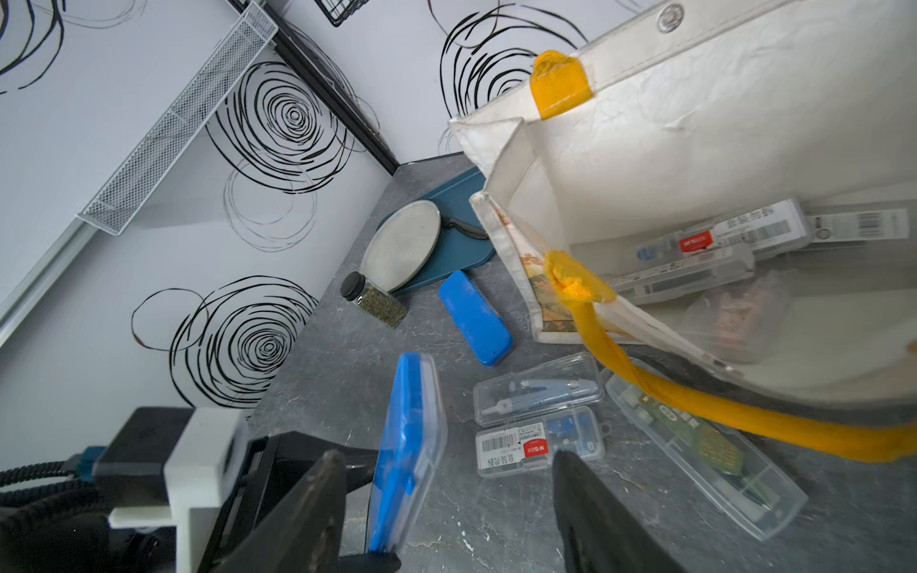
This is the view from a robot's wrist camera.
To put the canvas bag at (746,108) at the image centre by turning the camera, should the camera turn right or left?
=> right
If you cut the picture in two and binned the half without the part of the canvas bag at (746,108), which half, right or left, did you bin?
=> left
